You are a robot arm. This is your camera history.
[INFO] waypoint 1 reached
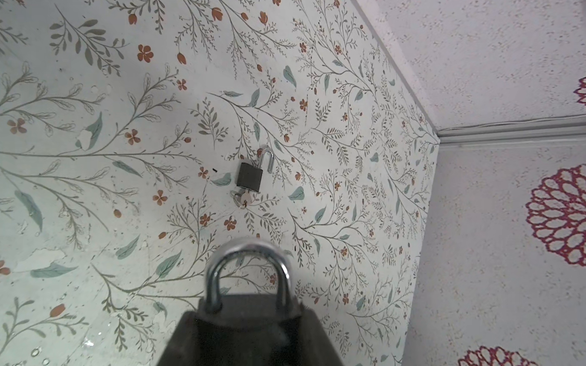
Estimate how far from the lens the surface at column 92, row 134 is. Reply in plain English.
The surface at column 92, row 134 has a depth from the camera of 0.229 m.
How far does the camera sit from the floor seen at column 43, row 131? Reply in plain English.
The floor seen at column 43, row 131 lies at roughly 0.203 m from the camera.
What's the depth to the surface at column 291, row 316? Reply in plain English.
The surface at column 291, row 316 has a depth from the camera of 0.090 m.
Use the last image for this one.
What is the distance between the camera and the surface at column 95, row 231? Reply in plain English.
The distance from the camera to the surface at column 95, row 231 is 0.236 m.
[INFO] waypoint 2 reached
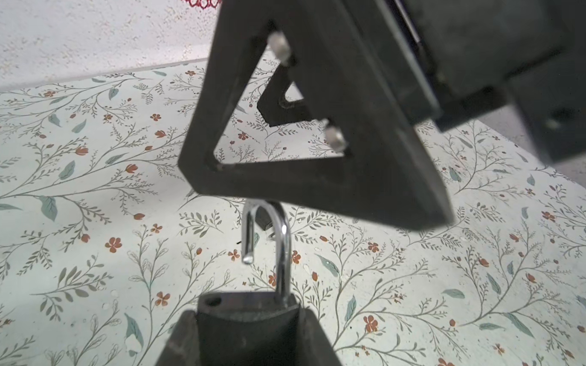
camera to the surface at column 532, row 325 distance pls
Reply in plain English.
The surface at column 532, row 325 has a depth from the camera of 0.369 m.
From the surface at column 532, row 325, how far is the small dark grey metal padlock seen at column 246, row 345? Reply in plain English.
A straight line from the surface at column 532, row 325 to the small dark grey metal padlock seen at column 246, row 345 would be 0.405 m long.
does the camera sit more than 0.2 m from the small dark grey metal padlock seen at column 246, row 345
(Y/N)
N.
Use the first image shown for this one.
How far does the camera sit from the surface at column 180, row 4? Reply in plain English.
Relative to the camera, the surface at column 180, row 4 sits at a depth of 0.284 m.
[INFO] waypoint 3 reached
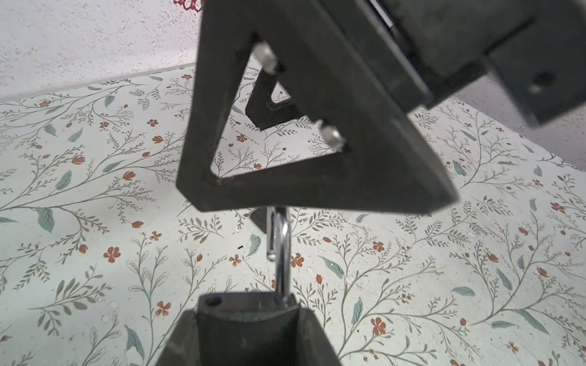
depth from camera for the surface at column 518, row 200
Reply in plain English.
Relative to the camera, the surface at column 518, row 200 sits at a depth of 0.482 m.
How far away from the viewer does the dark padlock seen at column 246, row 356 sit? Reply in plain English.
The dark padlock seen at column 246, row 356 appears at a camera distance of 0.085 m.
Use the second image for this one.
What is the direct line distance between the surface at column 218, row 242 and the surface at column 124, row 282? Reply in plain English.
Measured in 3D, the distance from the surface at column 218, row 242 to the surface at column 124, row 282 is 0.101 m.
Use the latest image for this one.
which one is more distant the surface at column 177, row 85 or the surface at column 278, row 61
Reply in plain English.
Measured from the camera, the farther of the surface at column 177, row 85 and the surface at column 278, row 61 is the surface at column 177, row 85.
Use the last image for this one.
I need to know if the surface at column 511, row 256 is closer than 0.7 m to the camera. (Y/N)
Y.
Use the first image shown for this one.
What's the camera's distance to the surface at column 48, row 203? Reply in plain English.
Looking through the camera, the surface at column 48, row 203 is about 0.209 m away.
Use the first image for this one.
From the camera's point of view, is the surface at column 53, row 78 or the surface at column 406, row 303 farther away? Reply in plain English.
Of the surface at column 406, row 303 and the surface at column 53, row 78, the one sitting further away is the surface at column 406, row 303.
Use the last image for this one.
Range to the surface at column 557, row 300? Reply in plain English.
The depth of the surface at column 557, row 300 is 0.379 m.
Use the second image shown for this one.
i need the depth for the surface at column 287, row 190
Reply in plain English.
Seen from the camera, the surface at column 287, row 190 lies at a depth of 0.082 m.
